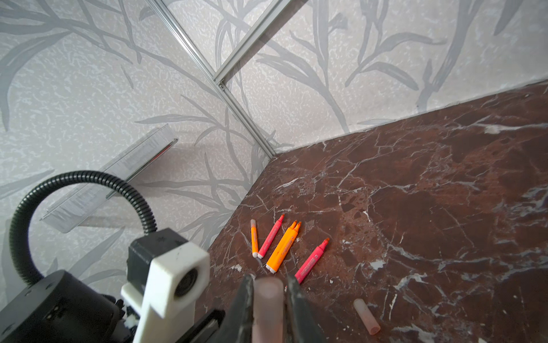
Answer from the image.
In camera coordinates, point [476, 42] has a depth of 36.9 centimetres.
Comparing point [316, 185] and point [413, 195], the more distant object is point [316, 185].
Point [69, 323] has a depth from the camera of 14.0 centimetres.
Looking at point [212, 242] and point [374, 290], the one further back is point [212, 242].
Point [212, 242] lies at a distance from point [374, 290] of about 61.5 centimetres.
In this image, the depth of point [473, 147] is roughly 32.5 centimetres.
